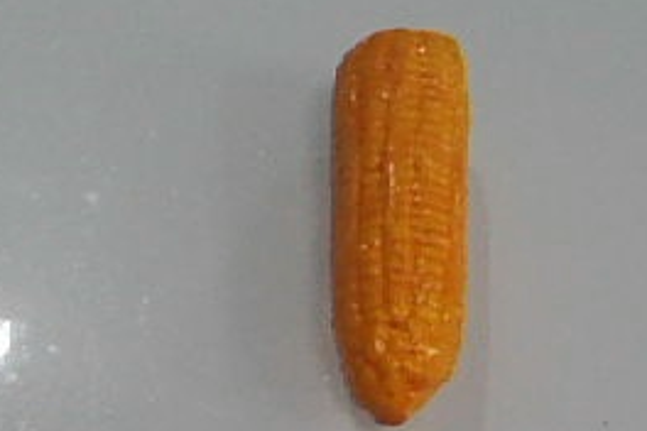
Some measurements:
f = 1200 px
### Quick check: width of the corn at [400, 96]? Give it in centimeters. Just the number.
3.8

### What depth would a depth sensor at the camera report for the corn at [400, 96]? Give it in centimeters. Just the number.
37.3

